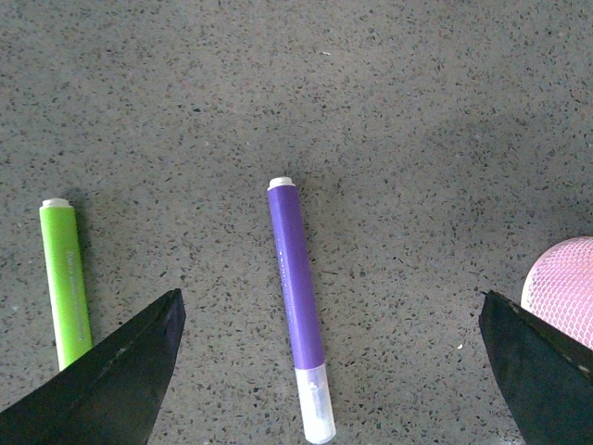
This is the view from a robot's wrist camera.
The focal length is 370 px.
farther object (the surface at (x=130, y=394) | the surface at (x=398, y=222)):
The surface at (x=398, y=222)
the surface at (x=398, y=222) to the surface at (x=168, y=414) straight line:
0.16 m
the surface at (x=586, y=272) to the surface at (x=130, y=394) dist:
0.19 m
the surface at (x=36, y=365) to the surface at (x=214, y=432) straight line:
0.10 m
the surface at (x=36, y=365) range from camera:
0.19 m
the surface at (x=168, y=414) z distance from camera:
0.19 m
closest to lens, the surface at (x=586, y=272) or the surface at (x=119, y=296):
The surface at (x=586, y=272)
